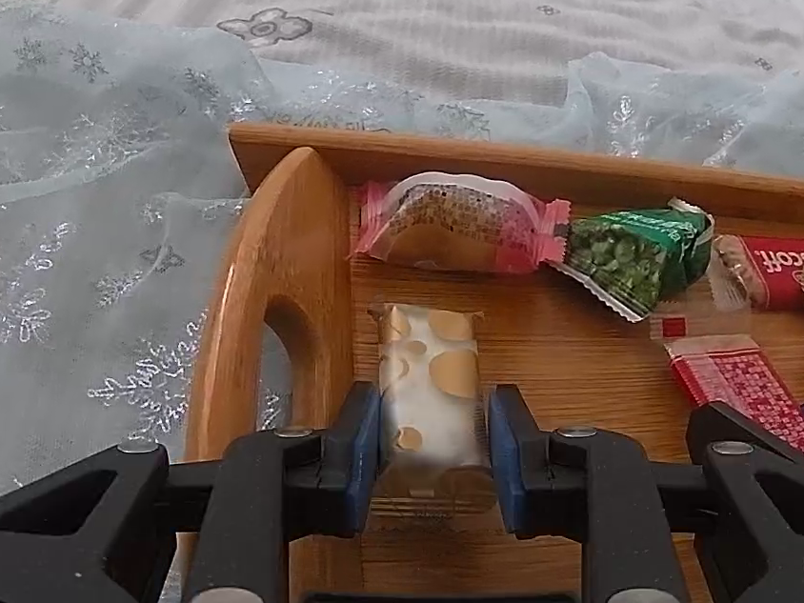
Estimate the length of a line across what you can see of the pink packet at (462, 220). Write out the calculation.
Real size: about 3.1 cm
Opposite edges: (458, 272), (467, 174)
Size in the image = sqrt((467 - 458)^2 + (272 - 174)^2) = 98 px
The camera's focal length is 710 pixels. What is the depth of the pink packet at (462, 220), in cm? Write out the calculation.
Depth = focal length * real size / size in the image = 710 * 3.1 / 98 = 22.5 cm
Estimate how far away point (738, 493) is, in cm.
8.1
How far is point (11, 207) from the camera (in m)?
0.204
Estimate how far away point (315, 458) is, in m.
0.105
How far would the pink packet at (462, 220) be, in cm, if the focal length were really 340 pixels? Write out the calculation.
Depth = focal length * real size / size in the image = 340 * 3.1 / 98 = 10.8 cm
